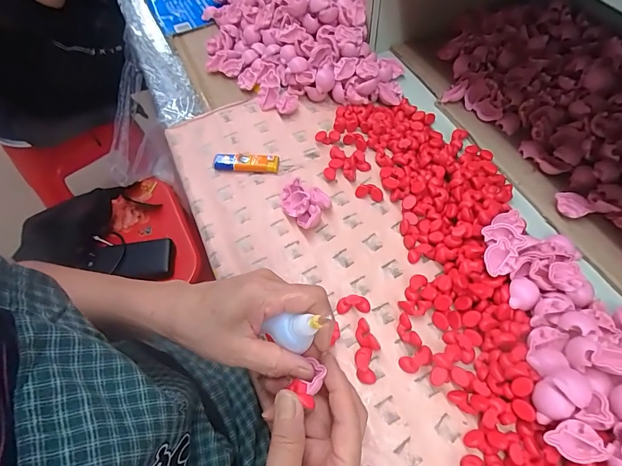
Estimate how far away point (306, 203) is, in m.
0.408
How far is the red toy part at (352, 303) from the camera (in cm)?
37.0
